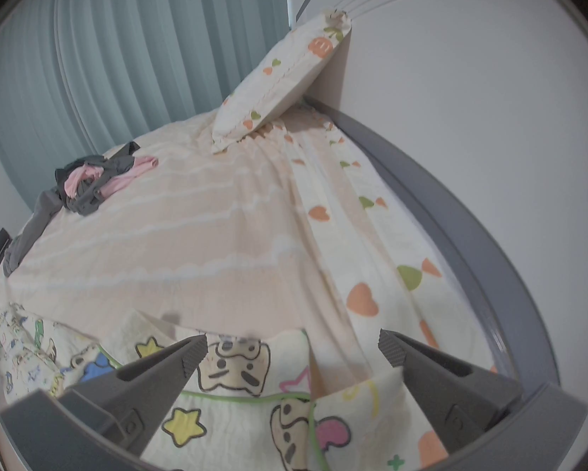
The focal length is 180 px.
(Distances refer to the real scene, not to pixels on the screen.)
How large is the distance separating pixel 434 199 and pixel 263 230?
19.3 cm

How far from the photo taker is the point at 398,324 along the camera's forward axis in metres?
0.100

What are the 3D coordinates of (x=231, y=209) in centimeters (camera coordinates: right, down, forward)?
(-7.2, -3.0, 20.4)

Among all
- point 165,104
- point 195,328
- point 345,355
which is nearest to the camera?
point 345,355

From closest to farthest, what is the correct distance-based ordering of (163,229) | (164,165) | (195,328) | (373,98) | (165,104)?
(195,328)
(163,229)
(373,98)
(164,165)
(165,104)

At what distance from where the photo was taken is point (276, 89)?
0.324m

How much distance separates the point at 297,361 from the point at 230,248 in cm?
11.2

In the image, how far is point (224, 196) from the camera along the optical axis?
0.225 m

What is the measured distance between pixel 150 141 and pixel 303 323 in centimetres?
90.7

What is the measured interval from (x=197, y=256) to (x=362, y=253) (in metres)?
0.147

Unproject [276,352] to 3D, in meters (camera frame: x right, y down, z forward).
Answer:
(-0.011, 0.073, 0.101)

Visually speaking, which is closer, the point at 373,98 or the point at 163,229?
the point at 163,229

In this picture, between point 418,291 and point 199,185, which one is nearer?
point 418,291

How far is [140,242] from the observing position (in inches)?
7.10

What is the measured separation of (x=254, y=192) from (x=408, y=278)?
0.608 feet

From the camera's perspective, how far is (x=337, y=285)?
0.120 meters

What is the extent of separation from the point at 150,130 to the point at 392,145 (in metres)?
1.589

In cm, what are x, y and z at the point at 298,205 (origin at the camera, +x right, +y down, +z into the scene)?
(0.5, -3.2, 19.3)

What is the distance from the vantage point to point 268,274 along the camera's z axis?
14.2 centimetres

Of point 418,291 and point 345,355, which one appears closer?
point 345,355

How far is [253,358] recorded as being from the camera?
0.325ft

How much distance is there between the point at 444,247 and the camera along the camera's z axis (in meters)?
0.162

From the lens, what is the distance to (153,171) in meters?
0.320
